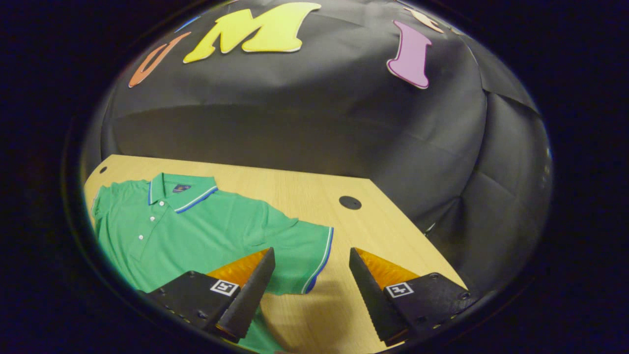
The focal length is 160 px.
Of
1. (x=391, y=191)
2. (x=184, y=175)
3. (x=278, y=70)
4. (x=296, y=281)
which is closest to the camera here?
(x=296, y=281)

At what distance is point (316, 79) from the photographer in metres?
0.272

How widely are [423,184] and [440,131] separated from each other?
8.55 inches

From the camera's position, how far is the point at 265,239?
20.6 centimetres

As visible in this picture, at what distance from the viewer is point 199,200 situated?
0.225m

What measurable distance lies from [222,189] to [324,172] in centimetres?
27.8

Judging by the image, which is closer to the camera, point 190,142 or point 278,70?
point 278,70

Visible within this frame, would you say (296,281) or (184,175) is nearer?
(296,281)

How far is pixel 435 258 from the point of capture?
0.699ft

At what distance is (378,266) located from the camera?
0.100 meters

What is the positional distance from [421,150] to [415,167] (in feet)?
0.213

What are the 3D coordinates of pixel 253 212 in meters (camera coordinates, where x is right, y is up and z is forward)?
(-0.105, -0.058, 0.247)

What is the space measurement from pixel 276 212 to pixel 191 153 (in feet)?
1.066

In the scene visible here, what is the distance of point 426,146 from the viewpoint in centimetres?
38.8

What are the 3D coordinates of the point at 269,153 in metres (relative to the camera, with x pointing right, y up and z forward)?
(-0.119, 0.082, 0.383)

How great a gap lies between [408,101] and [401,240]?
387 millimetres

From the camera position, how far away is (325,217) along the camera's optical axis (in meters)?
0.288

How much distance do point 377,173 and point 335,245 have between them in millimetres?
315

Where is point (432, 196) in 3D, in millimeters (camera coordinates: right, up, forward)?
(430, -63, 462)

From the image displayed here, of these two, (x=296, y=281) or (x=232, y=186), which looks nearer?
(x=296, y=281)

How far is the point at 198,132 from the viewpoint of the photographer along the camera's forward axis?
29.8 centimetres

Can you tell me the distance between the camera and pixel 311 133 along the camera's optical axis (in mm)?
362

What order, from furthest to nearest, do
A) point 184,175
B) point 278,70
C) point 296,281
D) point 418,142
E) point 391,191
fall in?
point 391,191 → point 418,142 → point 184,175 → point 278,70 → point 296,281
